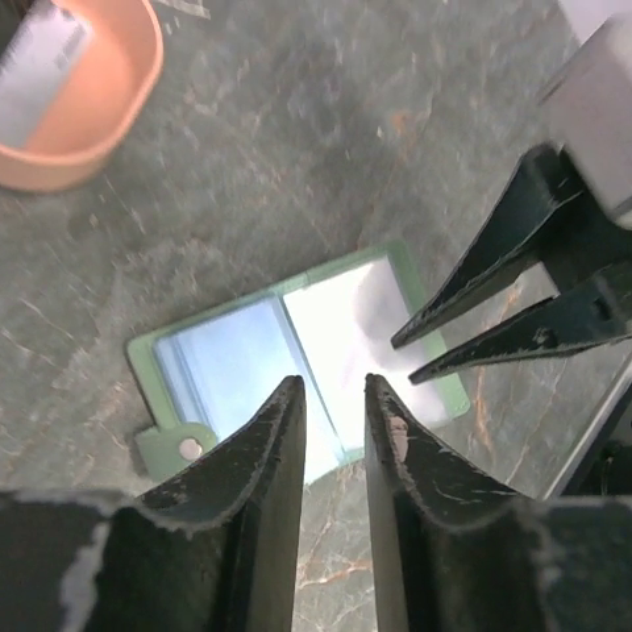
### Should the jaws be shifted right to match up with the tan tray seen at (88, 119)?
no

### Does the TCP fall short of the tan tray seen at (88, 119) after 29cm along its heading?
no

